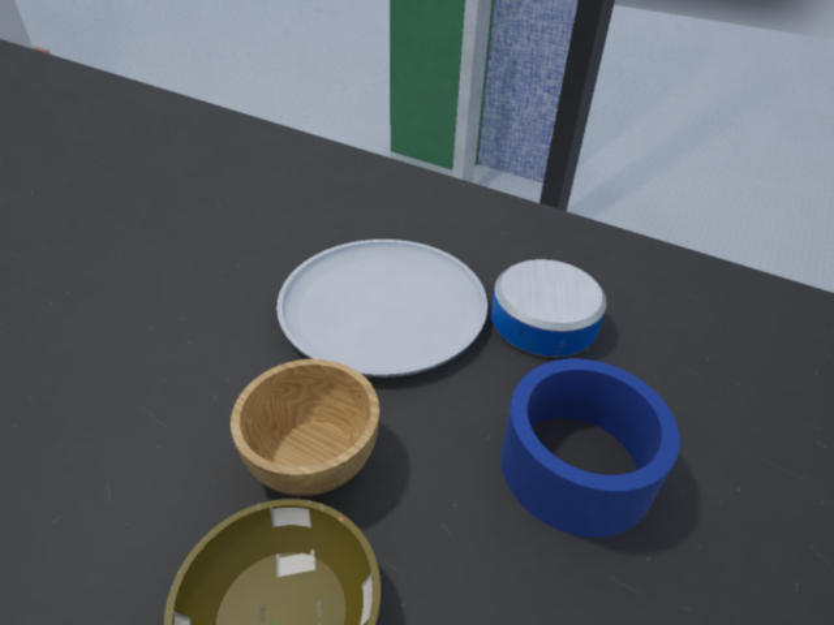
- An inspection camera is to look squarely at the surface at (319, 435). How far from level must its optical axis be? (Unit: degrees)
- approx. 90°
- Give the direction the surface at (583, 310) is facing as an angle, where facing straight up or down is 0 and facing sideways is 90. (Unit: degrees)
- approx. 1°
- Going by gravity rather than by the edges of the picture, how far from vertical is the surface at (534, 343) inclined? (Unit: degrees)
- approx. 0°
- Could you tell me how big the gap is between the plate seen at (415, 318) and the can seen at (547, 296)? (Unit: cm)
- approx. 0.4cm
